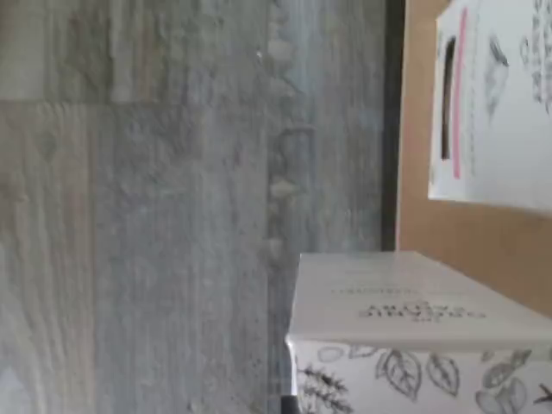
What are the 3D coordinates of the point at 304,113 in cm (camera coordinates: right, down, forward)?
(1.7, -8.4, 42.2)

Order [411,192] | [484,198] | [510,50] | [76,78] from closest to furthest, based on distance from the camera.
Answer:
[510,50], [484,198], [411,192], [76,78]

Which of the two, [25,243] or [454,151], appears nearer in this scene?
[454,151]

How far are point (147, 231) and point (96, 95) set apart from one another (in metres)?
0.116

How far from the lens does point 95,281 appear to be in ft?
1.406

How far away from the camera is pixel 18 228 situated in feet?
1.392

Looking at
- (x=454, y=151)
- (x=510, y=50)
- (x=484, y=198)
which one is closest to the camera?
(x=510, y=50)

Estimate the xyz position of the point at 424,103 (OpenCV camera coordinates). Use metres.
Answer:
(0.095, -0.076, 0.352)

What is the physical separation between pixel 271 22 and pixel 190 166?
13.2cm

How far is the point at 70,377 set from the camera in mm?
434

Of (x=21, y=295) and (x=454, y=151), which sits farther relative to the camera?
(x=21, y=295)

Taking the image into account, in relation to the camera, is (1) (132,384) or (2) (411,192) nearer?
(2) (411,192)

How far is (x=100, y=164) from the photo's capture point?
421 millimetres

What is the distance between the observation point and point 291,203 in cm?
42.8

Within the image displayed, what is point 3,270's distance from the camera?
16.80 inches

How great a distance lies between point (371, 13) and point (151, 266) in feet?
0.888

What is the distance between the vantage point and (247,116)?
1.382 ft

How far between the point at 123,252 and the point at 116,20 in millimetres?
185

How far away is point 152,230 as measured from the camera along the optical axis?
1.398 ft

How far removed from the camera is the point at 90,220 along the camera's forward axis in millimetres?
425

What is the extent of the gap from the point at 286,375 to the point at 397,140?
0.216 meters

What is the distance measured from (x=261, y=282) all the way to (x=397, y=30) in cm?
23.1

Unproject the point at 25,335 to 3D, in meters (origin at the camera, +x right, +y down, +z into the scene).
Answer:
(-0.212, 0.098, 0.431)
